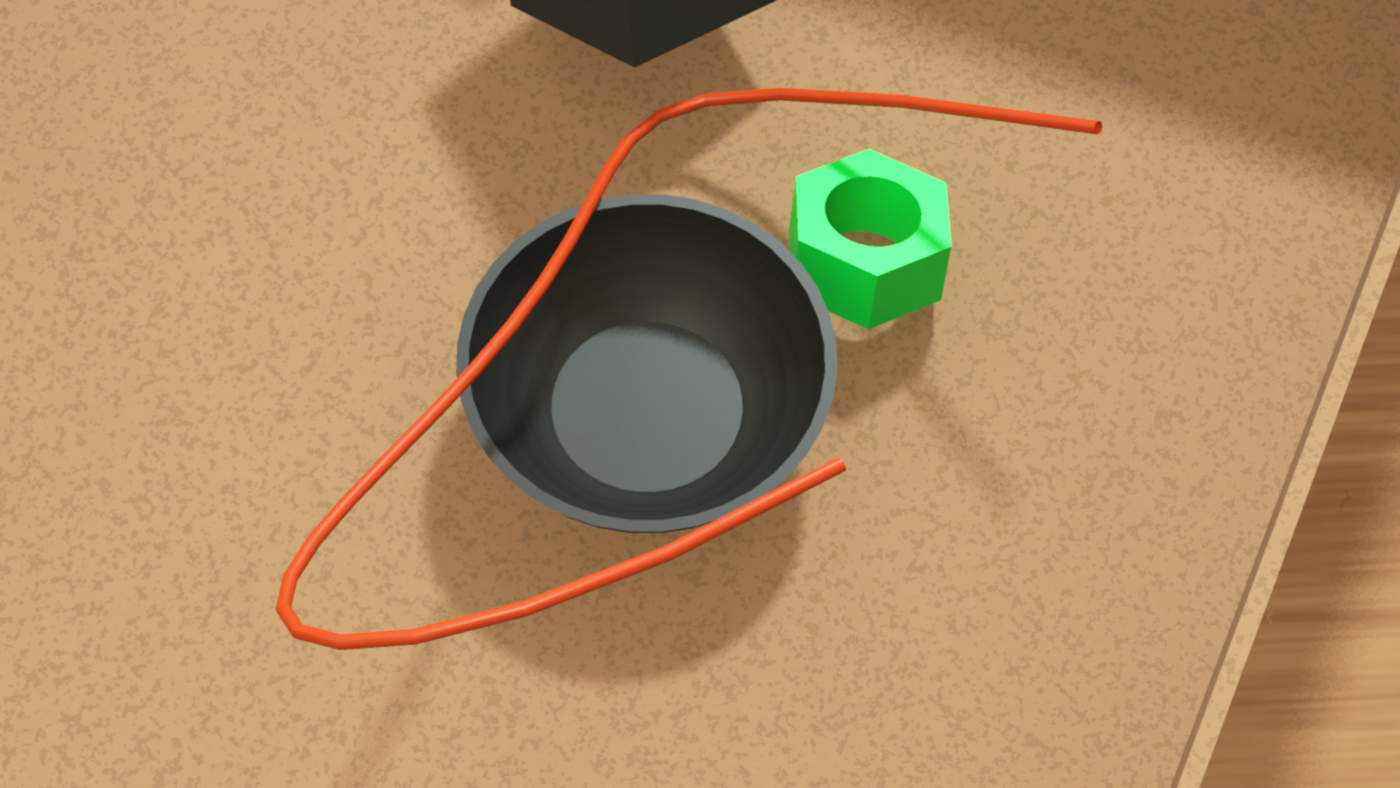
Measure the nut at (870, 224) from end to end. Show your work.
True size ~ 4.3 cm
Opposite edges: (845, 158), (904, 314)
Apparent size = sqrt((904 - 845)**2 + (314 - 158)**2) = 167 px
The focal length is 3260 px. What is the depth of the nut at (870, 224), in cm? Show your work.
Distance = focal length * true size / apparent size = 3260 * 4.3 / 167 = 83.9 cm
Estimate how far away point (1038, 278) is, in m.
0.84
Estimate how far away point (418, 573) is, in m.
0.80
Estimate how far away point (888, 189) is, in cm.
83.3
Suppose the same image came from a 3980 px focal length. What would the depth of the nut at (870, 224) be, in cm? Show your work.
Distance = focal length * true size / apparent size = 3980 * 4.3 / 167 = 102.5 cm
